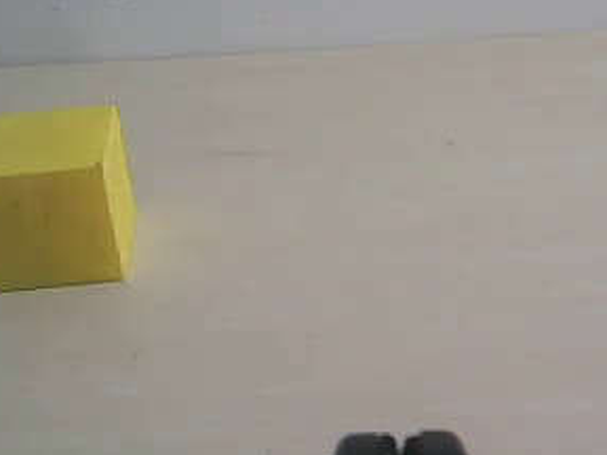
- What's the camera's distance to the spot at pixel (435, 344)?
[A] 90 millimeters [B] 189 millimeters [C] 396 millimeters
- C
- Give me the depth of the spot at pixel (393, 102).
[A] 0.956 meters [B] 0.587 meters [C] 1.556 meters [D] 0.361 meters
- B
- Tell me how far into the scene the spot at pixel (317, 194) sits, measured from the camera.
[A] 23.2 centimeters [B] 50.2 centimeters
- B
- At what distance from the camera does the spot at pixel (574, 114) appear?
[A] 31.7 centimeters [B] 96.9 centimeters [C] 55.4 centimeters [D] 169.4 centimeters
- C
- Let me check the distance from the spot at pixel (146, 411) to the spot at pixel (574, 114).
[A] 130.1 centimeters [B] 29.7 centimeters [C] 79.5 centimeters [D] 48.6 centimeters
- B
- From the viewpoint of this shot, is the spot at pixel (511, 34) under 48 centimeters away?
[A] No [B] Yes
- A
